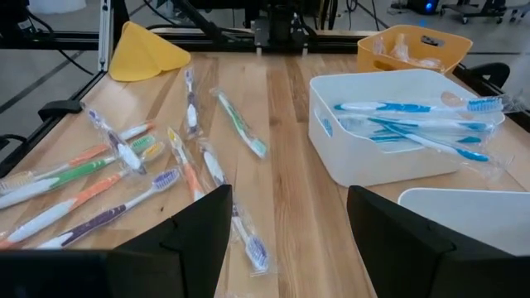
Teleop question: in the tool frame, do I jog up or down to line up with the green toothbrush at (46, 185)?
Down.

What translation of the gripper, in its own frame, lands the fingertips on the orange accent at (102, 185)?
Left by 0.198 m, down by 0.091 m, forward by 0.177 m.

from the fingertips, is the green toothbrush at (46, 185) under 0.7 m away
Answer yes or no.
Yes.

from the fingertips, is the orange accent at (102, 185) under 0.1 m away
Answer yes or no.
No.

